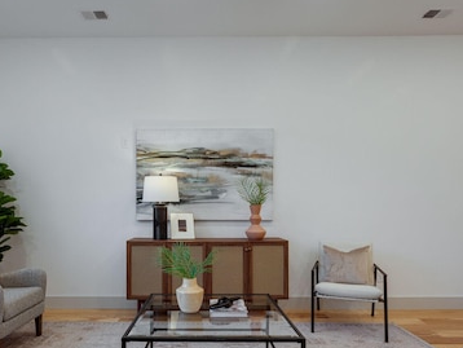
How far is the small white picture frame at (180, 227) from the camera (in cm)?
401.8
